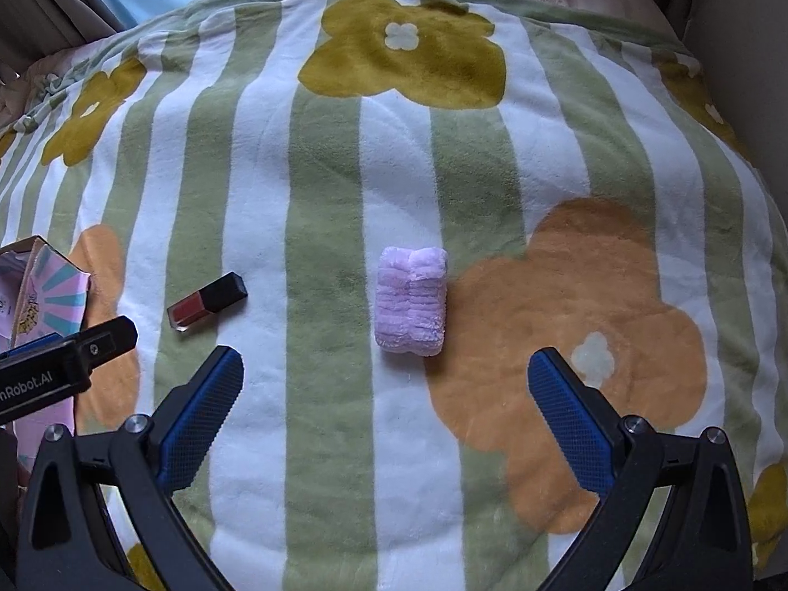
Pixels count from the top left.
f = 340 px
### I need the width of the lilac fluffy roll.
5.2 centimetres

### How long is the lilac fluffy roll physically?
7.6 centimetres

### Give the depth of the lilac fluffy roll relative to the camera.
24.2 centimetres

